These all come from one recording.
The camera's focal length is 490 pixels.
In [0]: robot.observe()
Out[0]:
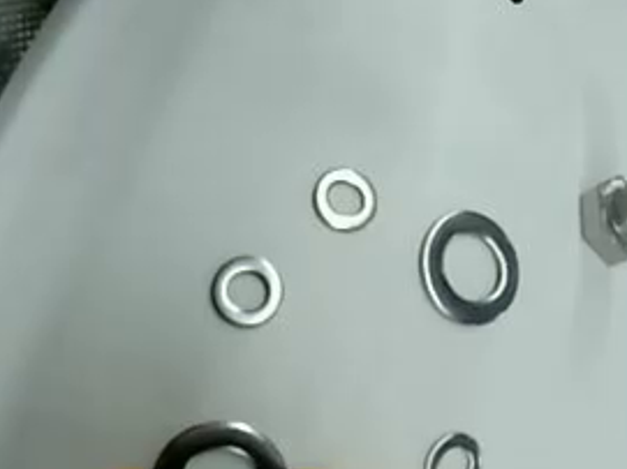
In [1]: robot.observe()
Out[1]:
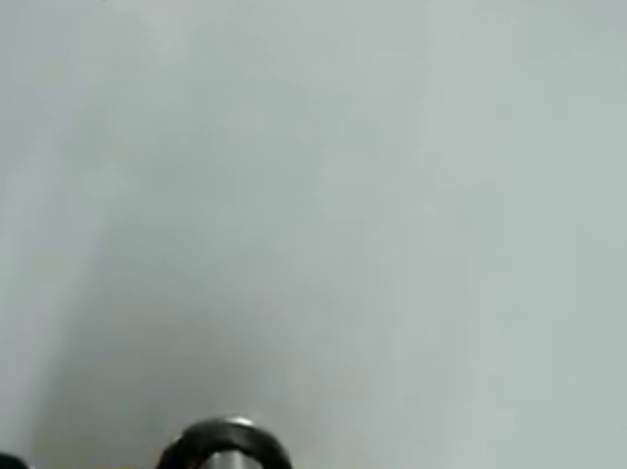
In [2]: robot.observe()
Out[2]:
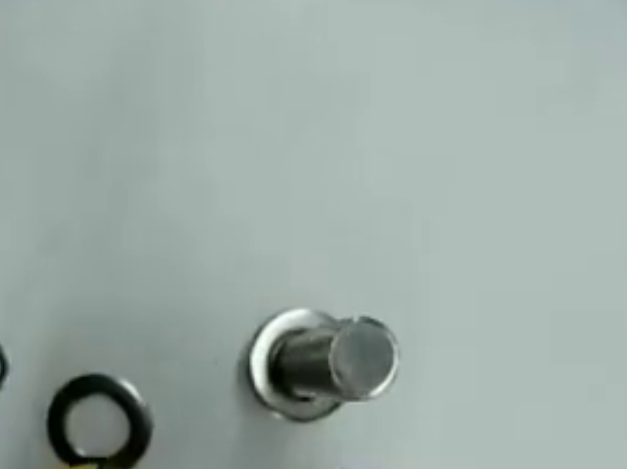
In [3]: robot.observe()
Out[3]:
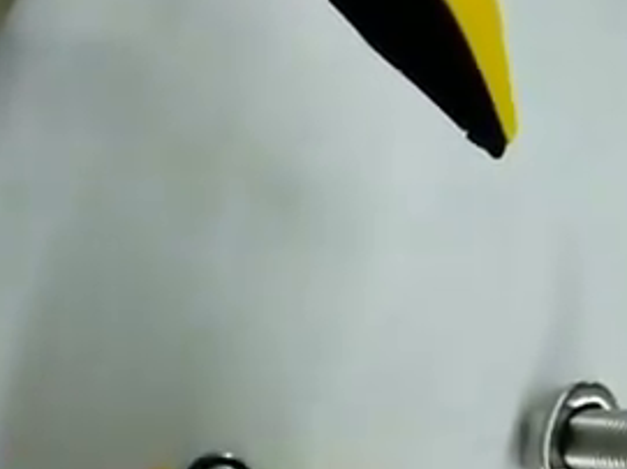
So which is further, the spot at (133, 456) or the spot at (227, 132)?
the spot at (227, 132)
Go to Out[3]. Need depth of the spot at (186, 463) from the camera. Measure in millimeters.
about 116 mm
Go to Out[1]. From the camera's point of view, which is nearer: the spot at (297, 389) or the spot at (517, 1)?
the spot at (297, 389)
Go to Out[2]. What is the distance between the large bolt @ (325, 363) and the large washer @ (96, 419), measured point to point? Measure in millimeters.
about 88 mm
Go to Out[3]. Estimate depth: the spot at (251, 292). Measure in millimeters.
about 133 mm
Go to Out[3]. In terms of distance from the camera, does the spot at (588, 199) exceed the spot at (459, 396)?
yep
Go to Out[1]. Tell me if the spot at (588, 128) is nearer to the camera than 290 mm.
yep
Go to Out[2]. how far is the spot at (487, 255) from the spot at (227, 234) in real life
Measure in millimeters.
about 107 mm
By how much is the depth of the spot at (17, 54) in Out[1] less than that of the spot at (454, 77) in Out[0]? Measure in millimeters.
30 mm
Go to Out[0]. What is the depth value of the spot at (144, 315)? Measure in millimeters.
about 125 mm
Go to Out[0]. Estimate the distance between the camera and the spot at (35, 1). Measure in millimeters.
about 155 mm
